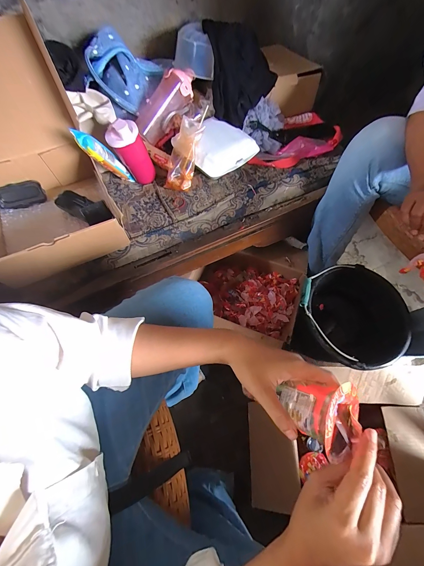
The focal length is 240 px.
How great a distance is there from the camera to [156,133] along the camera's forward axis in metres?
0.702

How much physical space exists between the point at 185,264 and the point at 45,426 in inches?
18.96

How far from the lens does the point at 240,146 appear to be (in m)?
0.648

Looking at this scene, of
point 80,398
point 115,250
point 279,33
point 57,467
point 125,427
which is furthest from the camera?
point 279,33

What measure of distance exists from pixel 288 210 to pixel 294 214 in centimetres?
2.9

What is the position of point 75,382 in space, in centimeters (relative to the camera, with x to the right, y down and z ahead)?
(-16.1, 11.8, 29.0)

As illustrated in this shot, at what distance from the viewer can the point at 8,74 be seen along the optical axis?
0.564 metres

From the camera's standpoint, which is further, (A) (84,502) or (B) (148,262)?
(B) (148,262)

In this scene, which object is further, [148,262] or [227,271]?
[227,271]

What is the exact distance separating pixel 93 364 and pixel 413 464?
74.8cm

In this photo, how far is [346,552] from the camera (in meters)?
0.179

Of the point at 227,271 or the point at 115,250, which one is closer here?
the point at 115,250

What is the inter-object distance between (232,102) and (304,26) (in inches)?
25.42

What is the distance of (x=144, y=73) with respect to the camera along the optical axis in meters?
0.703

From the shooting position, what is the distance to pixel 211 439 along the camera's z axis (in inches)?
27.44

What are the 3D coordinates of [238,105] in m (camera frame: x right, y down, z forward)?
(0.069, -0.455, 0.631)

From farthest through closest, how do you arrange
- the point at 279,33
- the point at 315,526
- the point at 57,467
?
the point at 279,33 → the point at 57,467 → the point at 315,526

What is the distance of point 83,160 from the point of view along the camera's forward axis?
0.600 meters

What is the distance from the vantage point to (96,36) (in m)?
0.597

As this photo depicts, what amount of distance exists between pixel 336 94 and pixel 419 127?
101.3cm

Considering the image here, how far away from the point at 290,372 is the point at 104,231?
42.1 centimetres

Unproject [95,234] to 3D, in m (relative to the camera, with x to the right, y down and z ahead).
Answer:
(-0.227, -0.095, 0.483)

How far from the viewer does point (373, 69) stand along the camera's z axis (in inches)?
45.72
